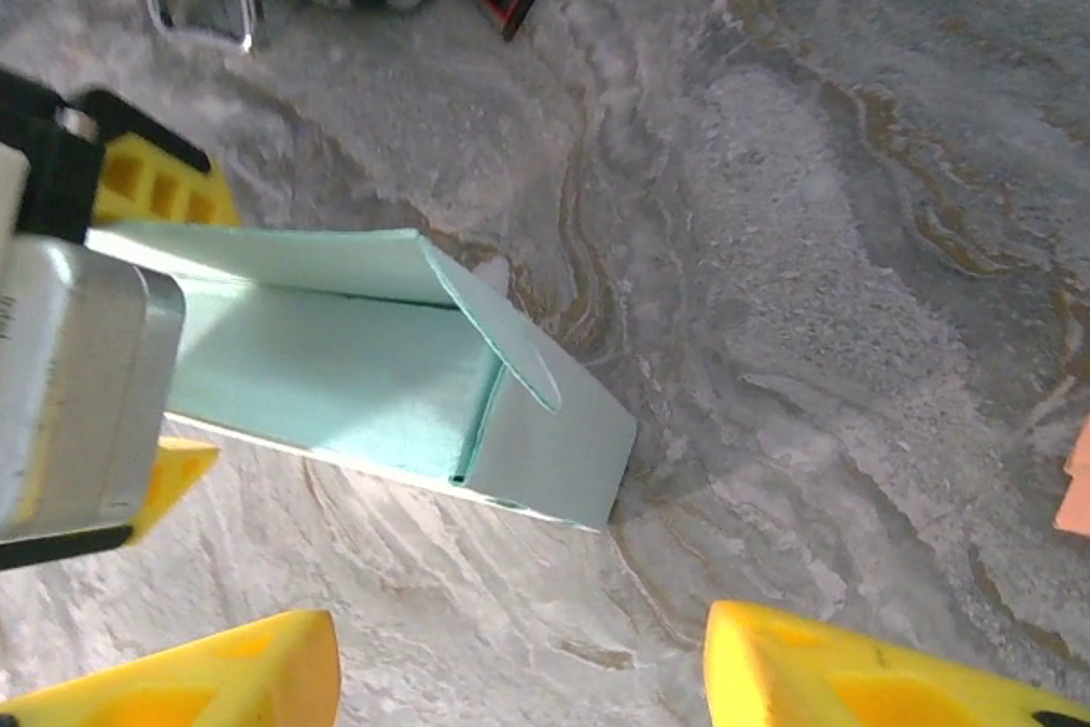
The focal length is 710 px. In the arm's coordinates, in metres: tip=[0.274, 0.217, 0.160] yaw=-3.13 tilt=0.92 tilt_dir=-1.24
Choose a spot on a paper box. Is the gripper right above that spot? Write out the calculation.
Paper box: pixel (349, 349)
Where the gripper would land: (699, 660)
Error right in the image ≈ -0.057 m
Error up in the image ≈ 0.069 m
Image right, in the arm's axes = (cos(yaw), sin(yaw)) = (cos(-3.13), sin(-3.13)) = (-1.000, -0.012)
Image up, in the arm's axes = (-sin(yaw), cos(yaw)) = (0.012, -1.000)
Move = error right · image right + error up · image up = -0.057 · (-1.000, -0.012) + 0.069 · (0.012, -1.000) = (0.058, -0.068) m
Goal = tip + move = (0.274, 0.217) + (0.058, -0.068) = (0.332, 0.149) m
Distance to move = √(0.058² + (-0.068)²) = 0.089 m
Lined up (within 0.02 m)? 0.089 ≥ 0.02, so no
